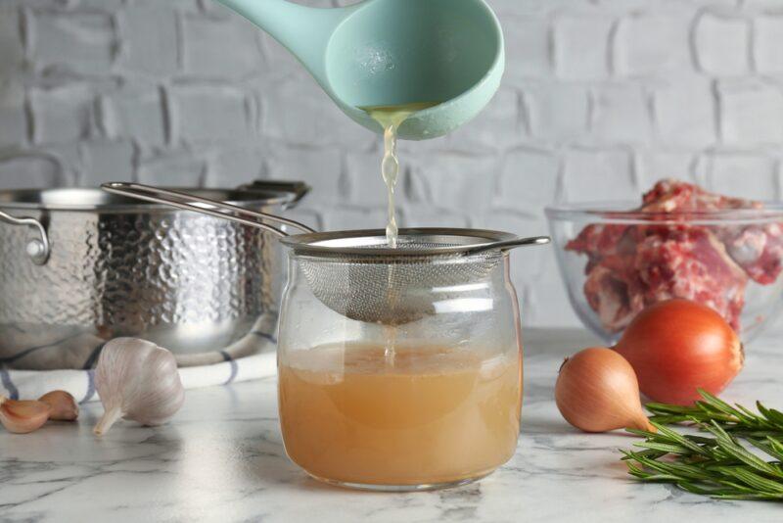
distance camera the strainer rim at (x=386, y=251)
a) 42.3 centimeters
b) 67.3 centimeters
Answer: b
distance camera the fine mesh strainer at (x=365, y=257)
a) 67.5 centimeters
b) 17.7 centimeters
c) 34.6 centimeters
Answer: a
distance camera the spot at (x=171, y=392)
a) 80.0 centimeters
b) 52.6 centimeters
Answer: a
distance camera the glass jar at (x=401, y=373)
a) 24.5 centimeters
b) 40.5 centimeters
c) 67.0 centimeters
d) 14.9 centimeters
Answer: c
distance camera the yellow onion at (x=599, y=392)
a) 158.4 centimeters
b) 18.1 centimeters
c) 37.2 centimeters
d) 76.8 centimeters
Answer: d
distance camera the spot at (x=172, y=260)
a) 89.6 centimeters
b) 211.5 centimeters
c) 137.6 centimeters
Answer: a
